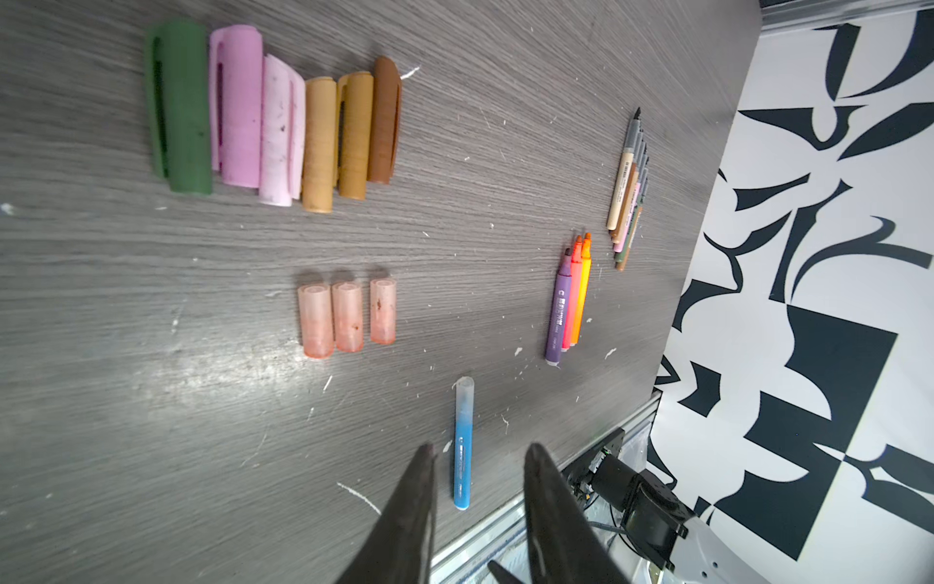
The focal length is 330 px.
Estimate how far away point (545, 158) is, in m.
0.280
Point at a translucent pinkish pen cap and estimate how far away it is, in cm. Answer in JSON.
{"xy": [381, 286], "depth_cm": 19.5}
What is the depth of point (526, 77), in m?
0.242
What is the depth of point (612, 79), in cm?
31.7
